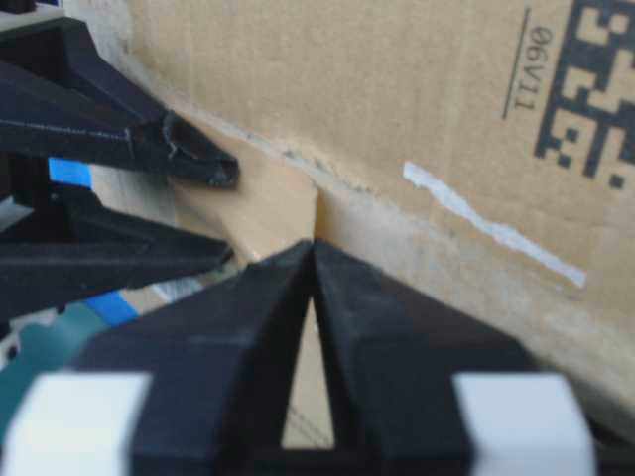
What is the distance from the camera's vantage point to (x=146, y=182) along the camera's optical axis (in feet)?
0.686

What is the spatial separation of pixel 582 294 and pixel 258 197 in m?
0.084

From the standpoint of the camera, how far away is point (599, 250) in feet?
0.317

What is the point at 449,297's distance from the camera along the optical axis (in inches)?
4.86

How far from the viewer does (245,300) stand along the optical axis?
0.297 feet

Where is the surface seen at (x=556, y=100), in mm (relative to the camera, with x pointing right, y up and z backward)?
(37, 20, -94)

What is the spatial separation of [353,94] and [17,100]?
0.076 meters

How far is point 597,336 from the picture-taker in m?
0.102

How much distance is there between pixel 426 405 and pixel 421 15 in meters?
0.071

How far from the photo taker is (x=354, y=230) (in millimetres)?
139

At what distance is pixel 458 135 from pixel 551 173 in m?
0.018

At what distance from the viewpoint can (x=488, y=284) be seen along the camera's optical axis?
0.115m

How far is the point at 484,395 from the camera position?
0.063 m

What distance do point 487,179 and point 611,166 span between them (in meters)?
0.021

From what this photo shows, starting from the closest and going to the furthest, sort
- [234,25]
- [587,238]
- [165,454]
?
[165,454], [587,238], [234,25]

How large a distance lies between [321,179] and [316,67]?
2.5 centimetres

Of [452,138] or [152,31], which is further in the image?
[152,31]

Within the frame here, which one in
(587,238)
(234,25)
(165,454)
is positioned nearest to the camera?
(165,454)

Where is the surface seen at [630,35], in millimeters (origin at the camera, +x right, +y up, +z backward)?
(43, 26, -83)

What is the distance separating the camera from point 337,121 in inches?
5.15

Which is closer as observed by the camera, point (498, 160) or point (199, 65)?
point (498, 160)

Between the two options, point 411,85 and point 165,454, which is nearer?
point 165,454

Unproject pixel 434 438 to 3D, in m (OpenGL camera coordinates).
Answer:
(0.012, -0.019, -0.058)
